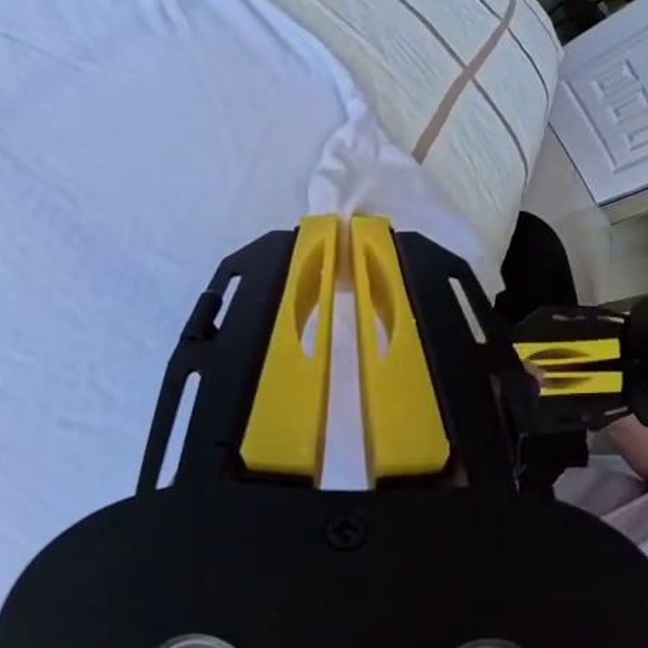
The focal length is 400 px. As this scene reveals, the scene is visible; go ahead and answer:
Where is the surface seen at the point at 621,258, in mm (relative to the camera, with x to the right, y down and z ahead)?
(1935, -318, 2153)

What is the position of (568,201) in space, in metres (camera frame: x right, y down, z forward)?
(1.312, -0.587, 1.815)

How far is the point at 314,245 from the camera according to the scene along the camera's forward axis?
0.353 ft

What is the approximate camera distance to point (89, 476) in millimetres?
150

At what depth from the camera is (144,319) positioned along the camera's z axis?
0.168 metres

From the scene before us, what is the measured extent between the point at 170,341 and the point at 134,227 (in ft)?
0.179

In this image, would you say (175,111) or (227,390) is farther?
(175,111)

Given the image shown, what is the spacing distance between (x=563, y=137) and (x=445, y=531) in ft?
8.006

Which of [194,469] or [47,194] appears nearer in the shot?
[194,469]

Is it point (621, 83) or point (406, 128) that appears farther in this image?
point (621, 83)

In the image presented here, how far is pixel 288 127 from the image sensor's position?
0.217 m

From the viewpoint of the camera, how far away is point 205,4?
0.637 feet

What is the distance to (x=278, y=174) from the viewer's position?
210 mm

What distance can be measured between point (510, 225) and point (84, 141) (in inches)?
13.99

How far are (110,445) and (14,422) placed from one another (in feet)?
0.136

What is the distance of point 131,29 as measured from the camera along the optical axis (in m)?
0.169

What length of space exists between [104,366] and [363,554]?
14.4 centimetres

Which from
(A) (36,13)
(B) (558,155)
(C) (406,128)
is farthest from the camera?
(B) (558,155)

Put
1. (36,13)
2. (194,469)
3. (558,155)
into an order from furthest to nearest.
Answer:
(558,155)
(36,13)
(194,469)

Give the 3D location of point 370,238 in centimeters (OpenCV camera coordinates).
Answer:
(1.3, -2.4, 11.0)

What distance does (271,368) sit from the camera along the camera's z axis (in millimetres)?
81

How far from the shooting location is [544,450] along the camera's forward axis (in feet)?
1.434

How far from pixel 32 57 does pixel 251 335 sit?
197 mm
